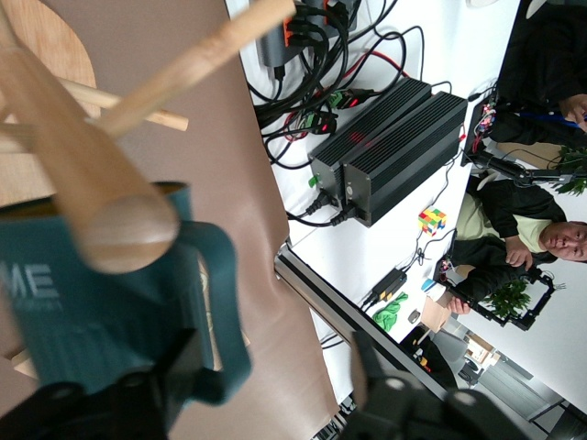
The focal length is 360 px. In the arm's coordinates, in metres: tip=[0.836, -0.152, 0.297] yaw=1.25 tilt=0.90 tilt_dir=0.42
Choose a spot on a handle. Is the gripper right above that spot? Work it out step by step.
Handle: pixel (223, 316)
Going straight down, the gripper lands at: (81, 137)
Error right in the image ≈ -0.015 m (measured in the arm's xy plane; from this camera angle, the point appears right of the landing spot)
Error up in the image ≈ 0.036 m (measured in the arm's xy plane; from this camera angle, the point appears below the landing spot)
Image right, in the arm's axes = (cos(yaw), sin(yaw)) = (cos(1.25), sin(1.25)) = (0.315, 0.949)
Image up, in the arm's axes = (-sin(yaw), cos(yaw)) = (-0.949, 0.315)
Move = error right × image right + error up × image up = -0.015 × (0.315, 0.949) + 0.036 × (-0.949, 0.315) = (-0.039, -0.003) m
Target = tip + move = (0.836, -0.152) + (-0.039, -0.003) = (0.797, -0.155) m
Length of the move = √((-0.039)² + (-0.003)²) = 0.039 m
Lined up (within 0.02 m)? 0.039 ≥ 0.02, so no
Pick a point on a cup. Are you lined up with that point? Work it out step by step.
Cup: pixel (82, 312)
Going straight down, the gripper lands at: (81, 137)
Error right in the image ≈ -0.055 m
Error up in the image ≈ 0.043 m (measured in the arm's xy plane; from this camera angle, the point appears below the landing spot)
Image right, in the arm's axes = (cos(yaw), sin(yaw)) = (cos(1.25), sin(1.25)) = (0.315, 0.949)
Image up, in the arm's axes = (-sin(yaw), cos(yaw)) = (-0.949, 0.315)
Move = error right × image right + error up × image up = -0.055 × (0.315, 0.949) + 0.043 × (-0.949, 0.315) = (-0.058, -0.039) m
Target = tip + move = (0.836, -0.152) + (-0.058, -0.039) = (0.778, -0.191) m
Length of the move = √((-0.058)² + (-0.039)²) = 0.070 m
Lined up (within 0.02 m)? 0.070 ≥ 0.02, so no
